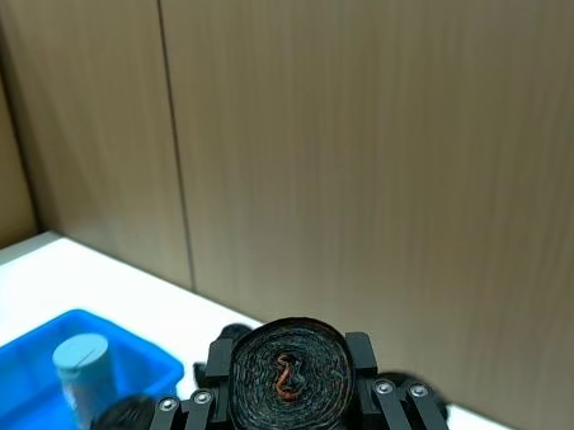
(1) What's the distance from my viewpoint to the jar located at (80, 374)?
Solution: Approximately 17.4 in.
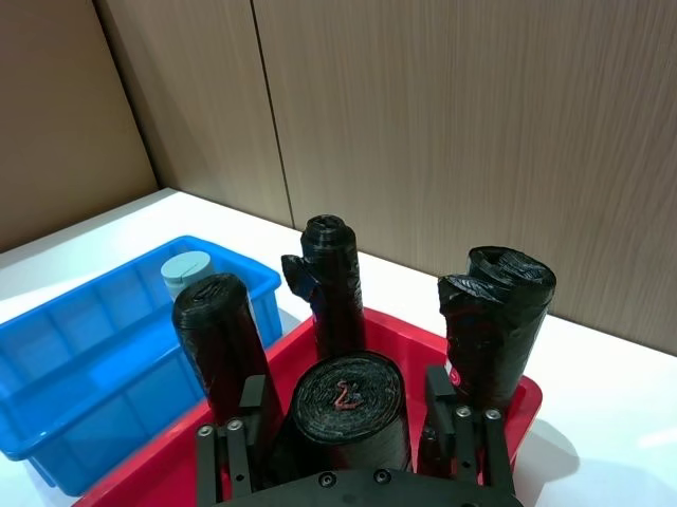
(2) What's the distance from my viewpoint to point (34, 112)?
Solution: Approximately 26.7 in.
